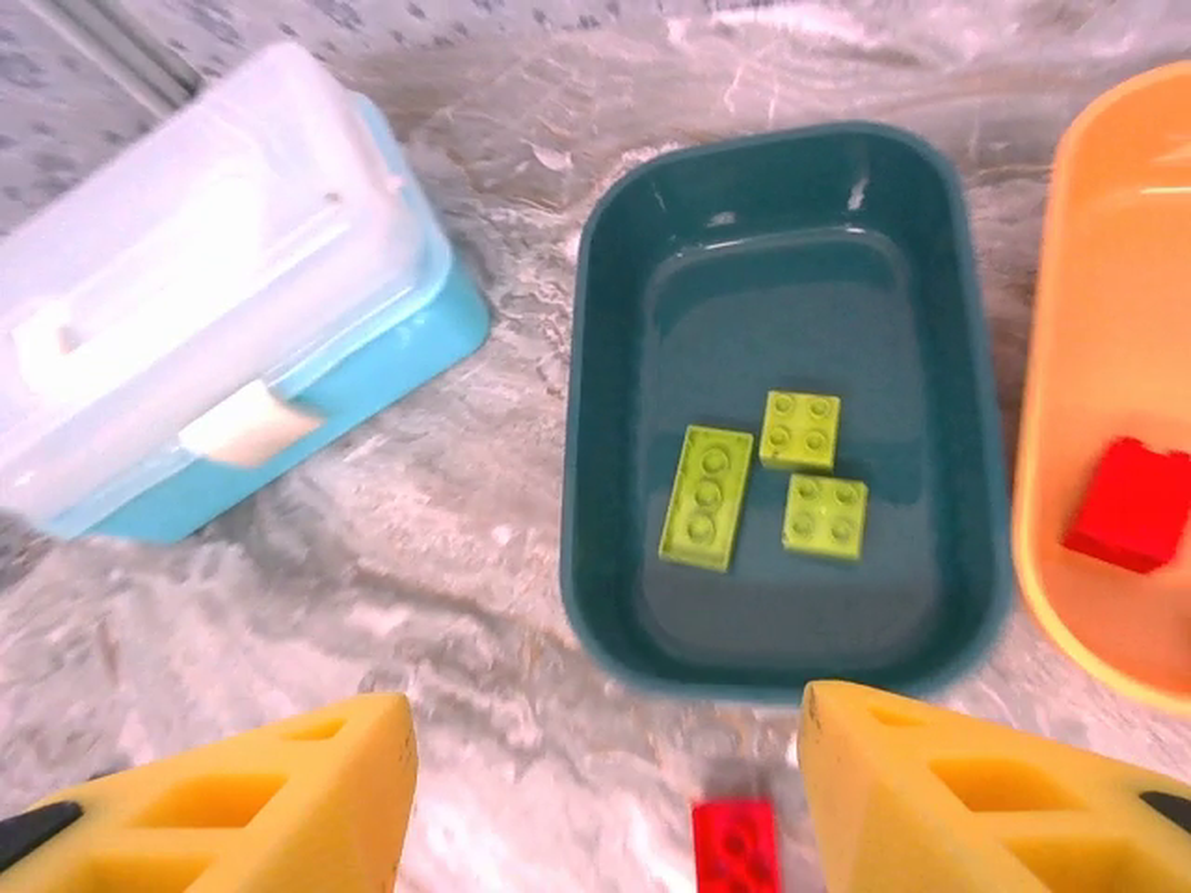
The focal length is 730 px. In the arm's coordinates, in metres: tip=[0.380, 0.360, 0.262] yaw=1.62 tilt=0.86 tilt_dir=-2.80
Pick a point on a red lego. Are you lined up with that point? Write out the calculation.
Red lego: pixel (1130, 505)
Going straight down, the gripper lands at: (788, 723)
Error right in the image: about 0.136 m
Error up in the image: about 0.072 m
Image right, in the arm's axes = (cos(yaw), sin(yaw)) = (cos(1.62), sin(1.62)) = (-0.049, 0.999)
Image up, in the arm's axes = (-sin(yaw), cos(yaw)) = (-0.999, -0.049)
Move = error right * image right + error up * image up = 0.136 * (-0.049, 0.999) + 0.072 * (-0.999, -0.049) = (-0.079, 0.132) m
New position = tip + move = (0.380, 0.360) + (-0.079, 0.132) = (0.301, 0.492) m
Length of the move = sqrt((-0.079)^2 + 0.132^2) = 0.154 m
Lined up (within 0.02 m)? 0.154 >= 0.02, so no
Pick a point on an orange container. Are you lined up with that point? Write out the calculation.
Orange container: pixel (1089, 279)
Going straight down, the gripper lands at: (788, 723)
Error right in the image: about 0.152 m
Error up in the image: about 0.180 m
Image right, in the arm's axes = (cos(yaw), sin(yaw)) = (cos(1.62), sin(1.62)) = (-0.049, 0.999)
Image up, in the arm's axes = (-sin(yaw), cos(yaw)) = (-0.999, -0.049)
Move = error right * image right + error up * image up = 0.152 * (-0.049, 0.999) + 0.180 * (-0.999, -0.049) = (-0.187, 0.143) m
New position = tip + move = (0.380, 0.360) + (-0.187, 0.143) = (0.193, 0.503) m
Length of the move = sqrt((-0.187)^2 + 0.143^2) = 0.235 m
Lined up (within 0.02 m)? 0.235 >= 0.02, so no
